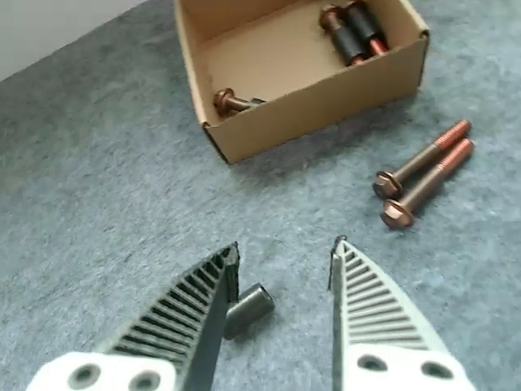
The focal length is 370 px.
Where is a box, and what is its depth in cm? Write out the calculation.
Position in the image: (309, 114)
Edges: (189, 81), (421, 81)
Span in pixels = 421 − 189 = 232 px
True span ≈ 16.1 cm
Distance = focal length × true span / span in pixels = 370 × 16.1 / 232 = 25.7 cm
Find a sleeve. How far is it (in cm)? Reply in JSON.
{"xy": [251, 308], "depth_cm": 21.3}
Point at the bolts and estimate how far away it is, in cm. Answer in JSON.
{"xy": [428, 183], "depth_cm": 22.1}
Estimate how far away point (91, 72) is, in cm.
38.6
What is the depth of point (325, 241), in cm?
23.2
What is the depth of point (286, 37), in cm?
32.2
